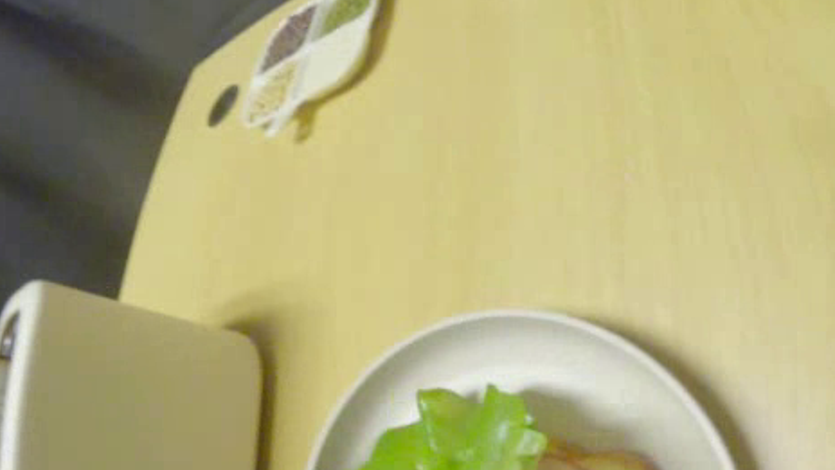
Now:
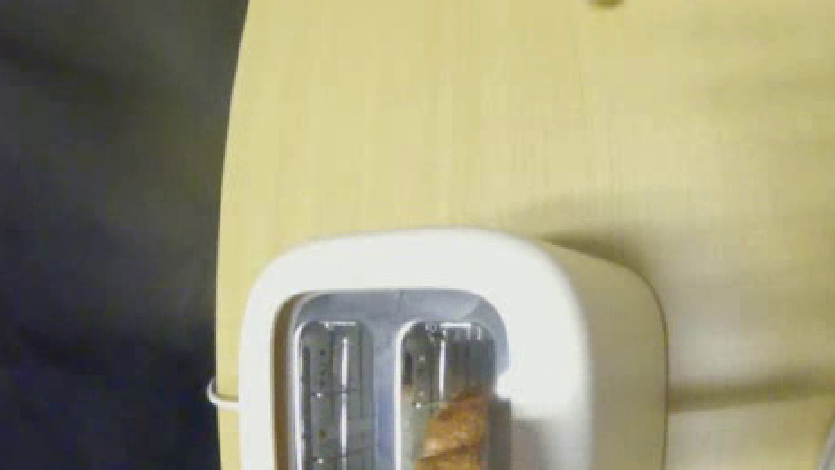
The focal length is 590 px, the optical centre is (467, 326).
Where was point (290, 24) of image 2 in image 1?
[171, 174]
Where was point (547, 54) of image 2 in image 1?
[263, 185]
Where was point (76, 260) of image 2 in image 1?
hidden
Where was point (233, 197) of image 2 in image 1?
[124, 301]
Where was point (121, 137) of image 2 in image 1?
[85, 255]
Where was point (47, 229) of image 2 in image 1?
hidden
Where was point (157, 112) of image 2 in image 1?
[113, 238]
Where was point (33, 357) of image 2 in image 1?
hidden
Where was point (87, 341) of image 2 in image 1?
hidden
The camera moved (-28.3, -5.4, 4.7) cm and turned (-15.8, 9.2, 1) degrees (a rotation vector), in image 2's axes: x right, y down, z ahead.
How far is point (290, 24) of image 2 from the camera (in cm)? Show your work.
In image 1: (171, 174)
Lens distortion: too large to triangulate
Depth ~ 41.1 cm
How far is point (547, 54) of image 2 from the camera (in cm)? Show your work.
In image 1: (263, 185)
Lens distortion: too large to triangulate
Depth ~ 31.8 cm
